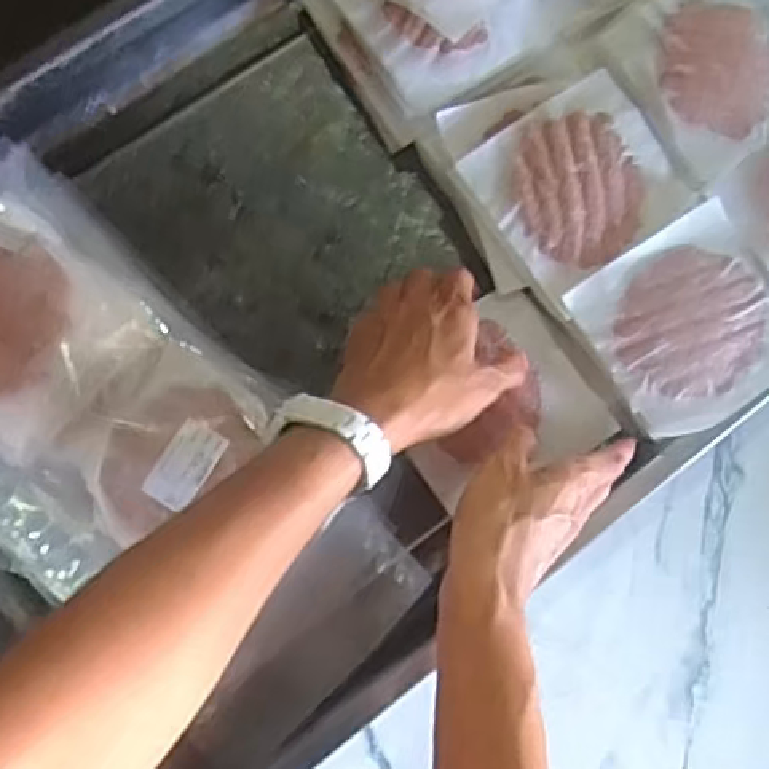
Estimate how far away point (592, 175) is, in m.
0.506
